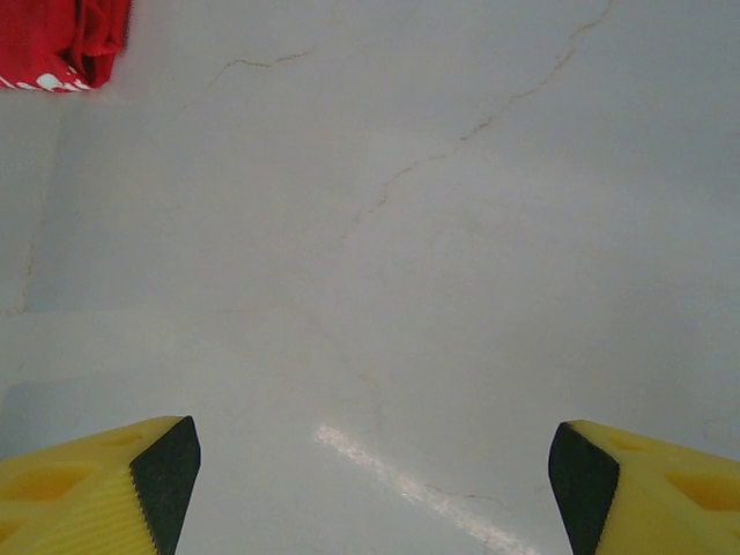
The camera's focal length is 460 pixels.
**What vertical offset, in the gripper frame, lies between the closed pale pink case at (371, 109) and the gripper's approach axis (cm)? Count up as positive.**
Can't see any closed pale pink case.

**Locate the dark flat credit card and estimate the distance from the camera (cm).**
Not in this picture.

